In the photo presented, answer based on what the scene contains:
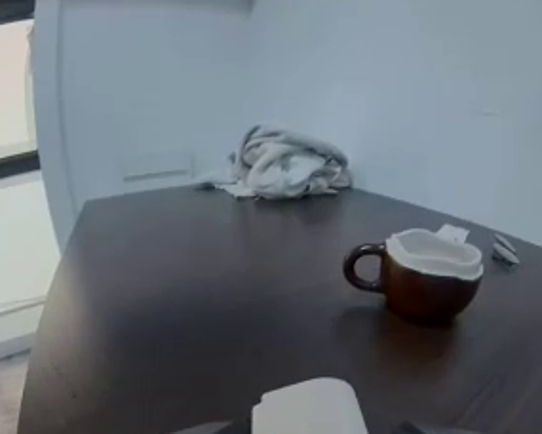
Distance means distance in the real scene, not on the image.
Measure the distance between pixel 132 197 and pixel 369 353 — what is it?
0.941m

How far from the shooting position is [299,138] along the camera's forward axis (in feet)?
2.665

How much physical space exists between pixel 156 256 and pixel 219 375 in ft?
0.937

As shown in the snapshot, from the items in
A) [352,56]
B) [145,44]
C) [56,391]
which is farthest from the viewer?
[145,44]

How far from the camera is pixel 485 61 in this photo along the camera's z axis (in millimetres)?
584

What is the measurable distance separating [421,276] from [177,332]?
0.776 ft

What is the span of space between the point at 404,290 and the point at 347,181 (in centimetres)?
81.2

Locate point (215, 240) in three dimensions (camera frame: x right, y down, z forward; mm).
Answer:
(-96, 40, 505)

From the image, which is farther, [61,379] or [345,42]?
[345,42]

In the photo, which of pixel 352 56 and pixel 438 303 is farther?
pixel 352 56

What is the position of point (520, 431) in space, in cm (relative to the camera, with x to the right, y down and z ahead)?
(17.6, 14.4, 12.1)

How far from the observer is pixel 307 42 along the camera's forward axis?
1237 mm

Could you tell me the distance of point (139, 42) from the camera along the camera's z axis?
61.31 inches

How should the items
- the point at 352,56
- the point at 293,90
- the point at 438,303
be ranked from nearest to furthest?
the point at 438,303 < the point at 352,56 < the point at 293,90

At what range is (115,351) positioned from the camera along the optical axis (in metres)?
0.232

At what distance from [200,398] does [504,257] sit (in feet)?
1.680

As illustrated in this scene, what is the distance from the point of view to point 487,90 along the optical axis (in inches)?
23.22

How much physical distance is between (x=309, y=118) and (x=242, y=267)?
1.028 metres

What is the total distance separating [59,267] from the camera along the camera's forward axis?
1.377 feet

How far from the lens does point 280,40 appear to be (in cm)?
142.6

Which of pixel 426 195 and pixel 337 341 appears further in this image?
pixel 426 195

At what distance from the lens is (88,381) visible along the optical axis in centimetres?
19.5

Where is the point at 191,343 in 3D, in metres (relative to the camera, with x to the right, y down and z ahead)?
(-0.075, 0.111, 0.242)
